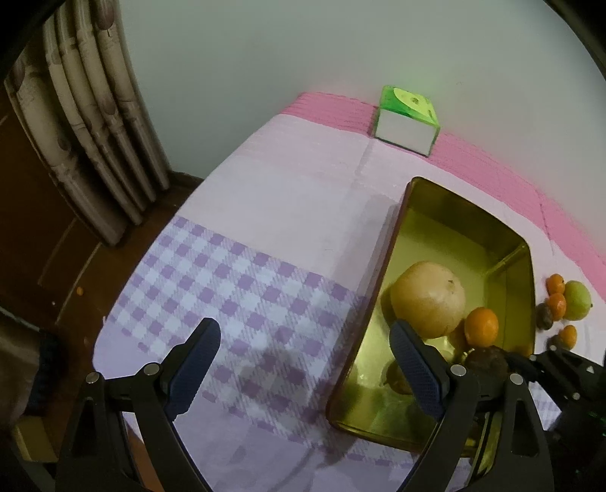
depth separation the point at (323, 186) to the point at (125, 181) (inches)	16.0
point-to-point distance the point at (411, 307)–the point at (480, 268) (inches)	5.5
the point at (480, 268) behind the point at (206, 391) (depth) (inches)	2.4
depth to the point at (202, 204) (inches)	9.3
